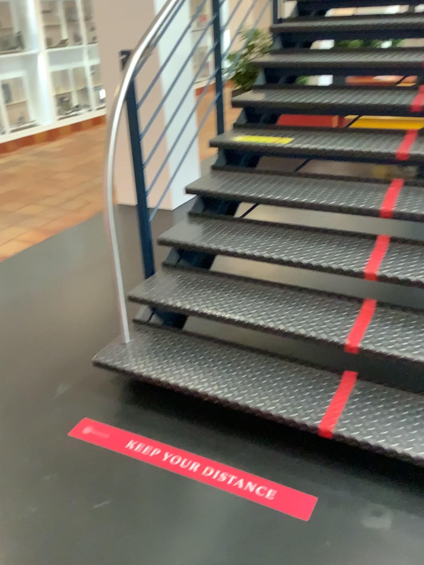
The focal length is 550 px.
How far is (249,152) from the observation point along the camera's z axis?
2.91 meters

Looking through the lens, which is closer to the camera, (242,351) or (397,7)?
(242,351)

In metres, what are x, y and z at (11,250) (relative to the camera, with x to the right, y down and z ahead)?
(-1.41, -0.22, 3.83)

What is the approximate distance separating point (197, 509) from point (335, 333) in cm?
81

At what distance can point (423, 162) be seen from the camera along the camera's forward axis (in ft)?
8.59

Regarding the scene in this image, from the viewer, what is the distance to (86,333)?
284 centimetres

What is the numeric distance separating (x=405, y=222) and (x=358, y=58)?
123 cm

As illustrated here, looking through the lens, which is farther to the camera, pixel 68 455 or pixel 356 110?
pixel 356 110

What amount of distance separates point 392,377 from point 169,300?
952 mm

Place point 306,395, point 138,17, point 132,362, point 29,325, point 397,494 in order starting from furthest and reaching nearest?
point 138,17, point 29,325, point 132,362, point 306,395, point 397,494

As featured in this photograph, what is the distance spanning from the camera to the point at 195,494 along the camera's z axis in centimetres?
186

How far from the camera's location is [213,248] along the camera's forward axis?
2.59 meters

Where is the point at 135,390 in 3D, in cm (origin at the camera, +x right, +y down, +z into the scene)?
(-33, 47, 239)

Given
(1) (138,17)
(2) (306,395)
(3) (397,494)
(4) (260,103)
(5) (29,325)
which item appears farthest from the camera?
(1) (138,17)

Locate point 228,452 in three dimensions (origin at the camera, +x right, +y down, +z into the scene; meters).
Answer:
(0.06, 0.62, 2.02)

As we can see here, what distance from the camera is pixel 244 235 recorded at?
2.58 meters

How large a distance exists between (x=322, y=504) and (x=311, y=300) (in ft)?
2.87

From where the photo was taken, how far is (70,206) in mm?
4682

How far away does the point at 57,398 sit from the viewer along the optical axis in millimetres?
2357

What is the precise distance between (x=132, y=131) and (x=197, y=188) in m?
0.67

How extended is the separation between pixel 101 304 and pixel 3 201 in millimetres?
2187

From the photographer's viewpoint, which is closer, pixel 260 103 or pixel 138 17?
pixel 260 103

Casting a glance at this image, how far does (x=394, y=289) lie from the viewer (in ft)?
7.86
